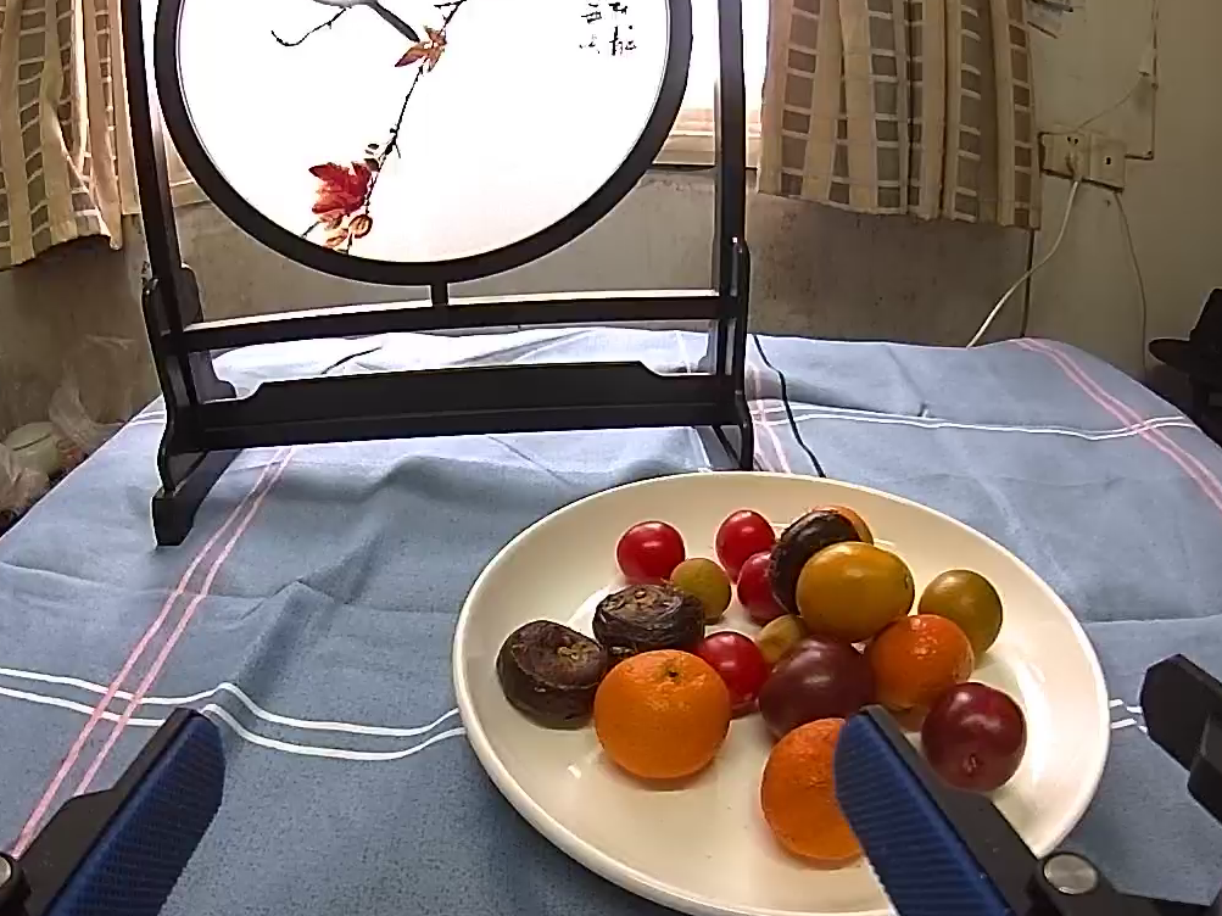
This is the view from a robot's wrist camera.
The small orange fruit near (662, 710) width?
A: 0.5 in B: 1.8 in C: 1.0 in
Answer:
B: 1.8 in
How far is the small orange fruit near (662, 710) to the small red tomato near (648, 551)?
A: 6.1 in B: 3.1 in C: 4.3 in D: 2.2 in
Answer:
C: 4.3 in
Which object, the small red tomato near (648, 551) or the white plate, has more distance to the camera?
A: the white plate B: the small red tomato
Answer:
B: the small red tomato
